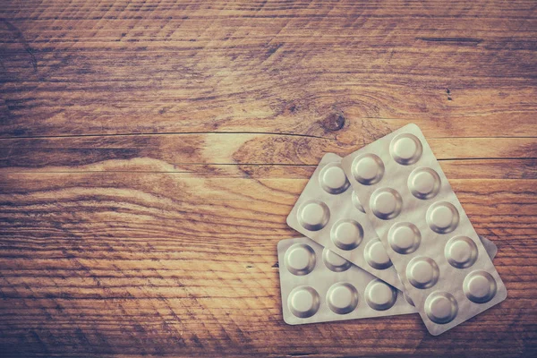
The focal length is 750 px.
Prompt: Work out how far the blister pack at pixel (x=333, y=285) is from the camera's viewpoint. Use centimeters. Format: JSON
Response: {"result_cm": 35.1}

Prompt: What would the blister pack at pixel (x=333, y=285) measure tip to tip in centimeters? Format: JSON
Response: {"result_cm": 10.0}

